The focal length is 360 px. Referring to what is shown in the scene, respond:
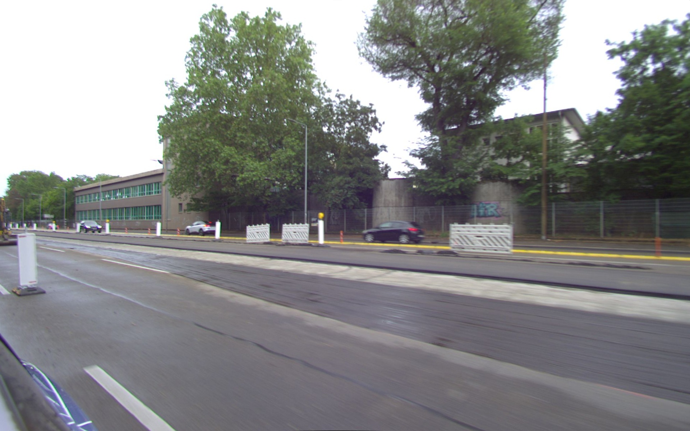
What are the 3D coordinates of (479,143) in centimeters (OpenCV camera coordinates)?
(1160, -570, 2972)

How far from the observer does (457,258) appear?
1157 centimetres

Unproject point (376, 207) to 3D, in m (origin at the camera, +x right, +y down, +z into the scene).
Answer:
(3.45, -0.58, 33.57)

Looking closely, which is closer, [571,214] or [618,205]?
[618,205]

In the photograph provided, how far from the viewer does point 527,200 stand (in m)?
24.0

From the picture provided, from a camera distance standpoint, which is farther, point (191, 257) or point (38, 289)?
point (191, 257)

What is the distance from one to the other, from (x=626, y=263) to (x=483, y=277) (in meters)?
5.12

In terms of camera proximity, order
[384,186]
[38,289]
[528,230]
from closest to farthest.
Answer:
1. [38,289]
2. [528,230]
3. [384,186]

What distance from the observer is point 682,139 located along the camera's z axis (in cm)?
1839

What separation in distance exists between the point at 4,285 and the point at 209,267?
195 inches

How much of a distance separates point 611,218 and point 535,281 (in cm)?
1871

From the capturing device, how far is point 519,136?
25.9m

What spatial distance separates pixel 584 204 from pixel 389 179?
14.9 meters

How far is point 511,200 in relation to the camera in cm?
2549

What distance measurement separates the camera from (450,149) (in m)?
27.1

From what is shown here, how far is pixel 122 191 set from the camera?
73706 mm

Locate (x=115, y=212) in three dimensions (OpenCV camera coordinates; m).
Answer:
(-47.92, -0.42, 76.70)

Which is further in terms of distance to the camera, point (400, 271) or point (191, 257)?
point (191, 257)

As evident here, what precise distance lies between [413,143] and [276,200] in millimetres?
18498

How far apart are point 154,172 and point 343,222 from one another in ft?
135

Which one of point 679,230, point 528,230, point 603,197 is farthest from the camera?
point 528,230

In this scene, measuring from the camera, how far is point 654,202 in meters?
22.3

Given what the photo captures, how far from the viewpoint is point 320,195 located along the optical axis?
1633 inches
